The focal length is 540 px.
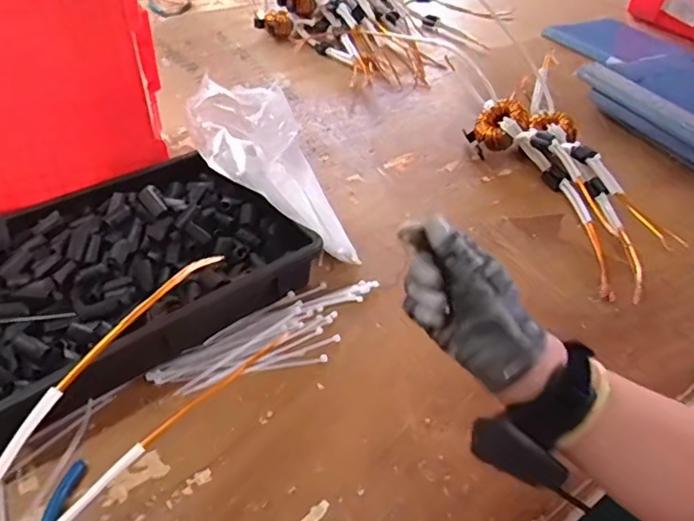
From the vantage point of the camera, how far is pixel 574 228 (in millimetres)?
709

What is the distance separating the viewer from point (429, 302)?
0.404m

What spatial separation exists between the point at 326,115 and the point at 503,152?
29.7 centimetres

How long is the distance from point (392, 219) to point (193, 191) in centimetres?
25.1

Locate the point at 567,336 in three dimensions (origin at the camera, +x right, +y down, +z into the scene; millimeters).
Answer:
(239, 83, 575)

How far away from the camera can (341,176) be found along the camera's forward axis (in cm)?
78.4

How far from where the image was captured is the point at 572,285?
2.065ft

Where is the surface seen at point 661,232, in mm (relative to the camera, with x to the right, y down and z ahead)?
(393, -35, 659)

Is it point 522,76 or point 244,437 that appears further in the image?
point 522,76

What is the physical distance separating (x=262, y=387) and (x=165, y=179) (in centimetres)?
30.2

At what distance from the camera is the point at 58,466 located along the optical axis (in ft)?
1.469

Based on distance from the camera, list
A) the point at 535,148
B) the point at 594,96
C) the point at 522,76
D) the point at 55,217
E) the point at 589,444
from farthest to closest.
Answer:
the point at 522,76 → the point at 594,96 → the point at 535,148 → the point at 55,217 → the point at 589,444

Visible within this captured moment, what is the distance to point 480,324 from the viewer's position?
384 millimetres

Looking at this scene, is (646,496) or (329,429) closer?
(646,496)

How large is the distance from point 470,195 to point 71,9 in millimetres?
526

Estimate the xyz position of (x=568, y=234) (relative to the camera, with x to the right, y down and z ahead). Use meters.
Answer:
(0.296, -0.035, 0.707)

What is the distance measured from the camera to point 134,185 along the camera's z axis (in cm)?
63.8

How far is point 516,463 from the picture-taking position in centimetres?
38.4

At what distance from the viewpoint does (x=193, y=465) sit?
1.485 feet

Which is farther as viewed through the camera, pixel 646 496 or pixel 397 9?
pixel 397 9

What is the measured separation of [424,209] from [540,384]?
0.379 metres

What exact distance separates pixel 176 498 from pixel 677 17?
1.442 meters

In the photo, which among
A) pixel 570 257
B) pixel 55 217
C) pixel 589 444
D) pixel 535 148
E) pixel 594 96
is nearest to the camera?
pixel 589 444
